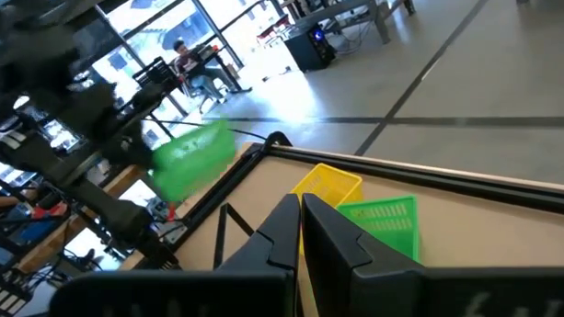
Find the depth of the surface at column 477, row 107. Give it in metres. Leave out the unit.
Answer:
1.81
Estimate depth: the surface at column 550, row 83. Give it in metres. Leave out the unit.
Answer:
1.65
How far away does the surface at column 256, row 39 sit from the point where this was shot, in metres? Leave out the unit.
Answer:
4.76
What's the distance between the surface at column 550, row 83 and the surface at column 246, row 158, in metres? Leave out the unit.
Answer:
1.82
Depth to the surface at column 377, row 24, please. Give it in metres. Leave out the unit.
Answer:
3.19
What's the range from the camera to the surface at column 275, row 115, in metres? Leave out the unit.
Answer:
3.44
